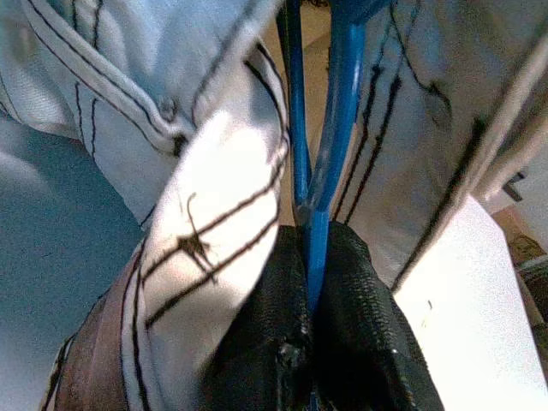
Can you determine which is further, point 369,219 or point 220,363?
point 369,219

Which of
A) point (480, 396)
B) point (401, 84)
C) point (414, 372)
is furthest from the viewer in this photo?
point (480, 396)

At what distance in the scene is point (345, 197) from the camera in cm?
12.1

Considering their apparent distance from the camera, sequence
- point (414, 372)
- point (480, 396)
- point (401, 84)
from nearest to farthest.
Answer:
point (414, 372)
point (401, 84)
point (480, 396)

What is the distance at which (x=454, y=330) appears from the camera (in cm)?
32.7

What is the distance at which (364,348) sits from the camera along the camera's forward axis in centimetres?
5.5

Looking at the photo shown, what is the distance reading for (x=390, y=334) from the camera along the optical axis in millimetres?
56

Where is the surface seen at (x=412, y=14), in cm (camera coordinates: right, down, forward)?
(3.6, -4.8, 8.8)

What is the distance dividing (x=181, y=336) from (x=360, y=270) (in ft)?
0.11

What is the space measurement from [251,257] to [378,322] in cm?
2.5

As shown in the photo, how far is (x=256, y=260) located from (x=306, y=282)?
0.034 feet

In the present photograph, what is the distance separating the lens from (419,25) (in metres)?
0.09

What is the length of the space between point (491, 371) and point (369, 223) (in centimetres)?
32.0

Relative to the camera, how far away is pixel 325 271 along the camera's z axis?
67mm

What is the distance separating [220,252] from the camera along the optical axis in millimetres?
62

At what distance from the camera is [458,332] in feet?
1.09

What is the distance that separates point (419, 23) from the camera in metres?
0.09

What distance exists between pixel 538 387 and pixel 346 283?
1.538 feet

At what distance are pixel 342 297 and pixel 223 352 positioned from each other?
23 millimetres

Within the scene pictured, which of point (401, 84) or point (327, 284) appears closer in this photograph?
point (327, 284)

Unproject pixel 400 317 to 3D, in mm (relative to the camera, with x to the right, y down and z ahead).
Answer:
(23, 20, 61)

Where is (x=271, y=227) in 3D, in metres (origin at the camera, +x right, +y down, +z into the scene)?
(0.000, 0.005, 0.068)
